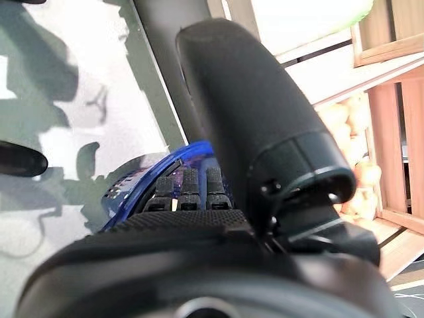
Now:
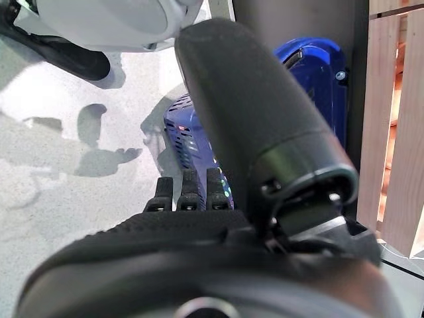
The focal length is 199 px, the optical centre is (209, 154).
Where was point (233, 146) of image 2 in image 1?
on the gripper
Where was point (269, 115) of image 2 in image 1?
on the gripper
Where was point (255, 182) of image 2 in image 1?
on the gripper
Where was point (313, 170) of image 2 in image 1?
on the gripper
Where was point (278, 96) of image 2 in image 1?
on the gripper
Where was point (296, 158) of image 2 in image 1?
on the gripper
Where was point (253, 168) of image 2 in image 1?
on the gripper
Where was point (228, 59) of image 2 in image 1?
on the gripper
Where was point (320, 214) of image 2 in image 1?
on the gripper
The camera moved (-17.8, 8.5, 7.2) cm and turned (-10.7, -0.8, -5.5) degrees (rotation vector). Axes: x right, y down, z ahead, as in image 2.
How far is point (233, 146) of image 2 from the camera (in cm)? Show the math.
Same point in image 1: it moves with the camera, so can't triangulate
Depth by eye ~ 6.2 cm
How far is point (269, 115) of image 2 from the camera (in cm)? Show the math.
Same point in image 1: it moves with the camera, so can't triangulate
Depth by eye ~ 5.9 cm
